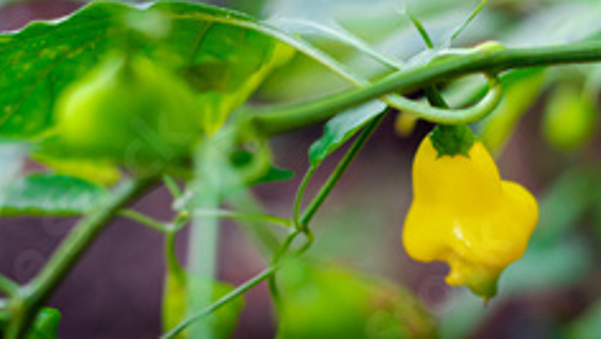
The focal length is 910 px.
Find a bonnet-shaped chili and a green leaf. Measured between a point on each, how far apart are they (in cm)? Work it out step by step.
Bonnet-shaped chili: pixel (467, 212), depth ~ 28.2 cm
Green leaf: pixel (80, 47), depth ~ 27.6 cm
Gap in the image plane ~ 12.8 cm
Depth gap = 28.2 - 27.6 = 0.6 cm
Total distance = sqrt(gap in the image plane**2 + depth gap**2) = sqrt(12.8**2 + 0.6**2) = 12.8 cm
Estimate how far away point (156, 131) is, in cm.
20.5
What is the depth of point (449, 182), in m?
0.281
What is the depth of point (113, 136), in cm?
19.7
